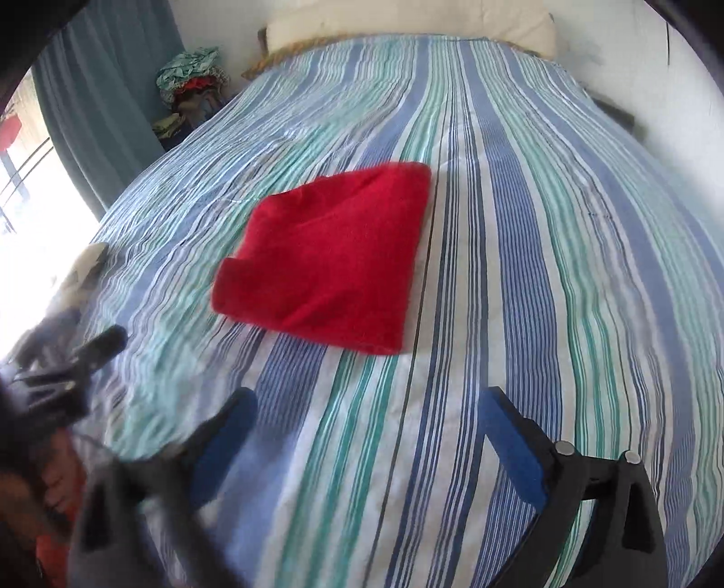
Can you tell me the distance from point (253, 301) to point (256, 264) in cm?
4.6

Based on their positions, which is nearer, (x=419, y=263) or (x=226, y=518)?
(x=226, y=518)

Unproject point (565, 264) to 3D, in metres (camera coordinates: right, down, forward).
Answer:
(0.203, -0.048, 0.234)

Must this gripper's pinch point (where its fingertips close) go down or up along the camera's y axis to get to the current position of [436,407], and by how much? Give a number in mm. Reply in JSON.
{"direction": "down", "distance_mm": 32}

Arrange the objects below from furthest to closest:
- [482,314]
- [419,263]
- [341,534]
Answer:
1. [419,263]
2. [482,314]
3. [341,534]

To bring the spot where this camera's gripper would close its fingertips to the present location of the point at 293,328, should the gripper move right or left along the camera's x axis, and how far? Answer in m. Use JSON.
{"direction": "left", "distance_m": 0.064}

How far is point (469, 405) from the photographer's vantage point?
184 millimetres

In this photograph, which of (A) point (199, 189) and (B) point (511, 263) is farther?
(A) point (199, 189)

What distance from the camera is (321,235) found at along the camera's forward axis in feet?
0.946

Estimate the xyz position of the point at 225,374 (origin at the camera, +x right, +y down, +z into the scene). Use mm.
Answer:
(-127, 56, 222)

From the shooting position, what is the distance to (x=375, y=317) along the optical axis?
0.720ft

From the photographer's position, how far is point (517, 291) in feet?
0.747

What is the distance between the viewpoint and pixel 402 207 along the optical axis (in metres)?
0.292

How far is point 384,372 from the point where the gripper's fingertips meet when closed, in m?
0.080

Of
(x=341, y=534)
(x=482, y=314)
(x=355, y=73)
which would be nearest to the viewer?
(x=341, y=534)

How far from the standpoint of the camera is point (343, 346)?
0.220 metres

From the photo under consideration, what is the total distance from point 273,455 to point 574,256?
0.340m

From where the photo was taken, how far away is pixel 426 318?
22.8 centimetres

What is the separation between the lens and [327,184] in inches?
13.25

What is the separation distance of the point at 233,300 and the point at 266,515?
0.196 meters

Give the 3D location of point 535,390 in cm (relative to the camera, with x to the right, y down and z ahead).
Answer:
(12.6, 5.9, 17.9)

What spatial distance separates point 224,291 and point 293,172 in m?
0.256

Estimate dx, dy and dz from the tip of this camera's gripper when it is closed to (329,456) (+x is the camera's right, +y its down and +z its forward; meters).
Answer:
(-0.029, 0.065, 0.048)

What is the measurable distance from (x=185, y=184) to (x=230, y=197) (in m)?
0.255

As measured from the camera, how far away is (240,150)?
0.547 m

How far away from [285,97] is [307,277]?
1.104 meters

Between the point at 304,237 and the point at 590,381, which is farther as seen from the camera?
the point at 304,237
